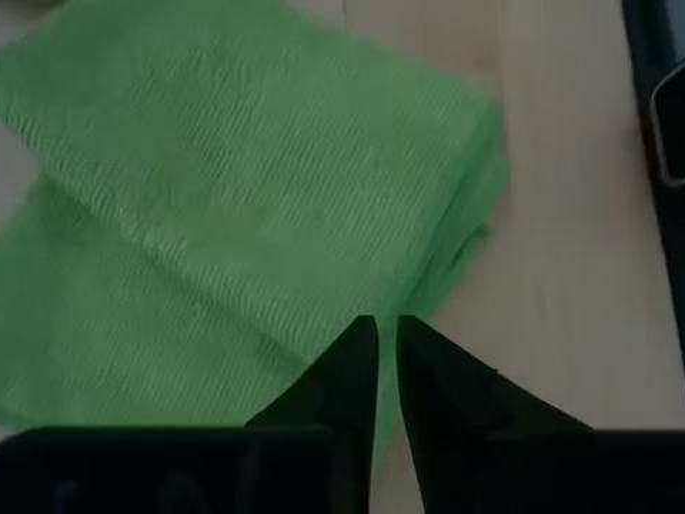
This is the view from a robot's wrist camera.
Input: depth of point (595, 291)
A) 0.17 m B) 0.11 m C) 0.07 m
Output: A
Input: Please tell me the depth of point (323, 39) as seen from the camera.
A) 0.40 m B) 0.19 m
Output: B
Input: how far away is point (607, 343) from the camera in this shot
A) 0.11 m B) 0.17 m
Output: B
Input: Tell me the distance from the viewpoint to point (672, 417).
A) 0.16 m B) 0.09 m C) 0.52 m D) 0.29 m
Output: A
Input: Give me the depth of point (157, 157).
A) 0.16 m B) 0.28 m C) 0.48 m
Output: A
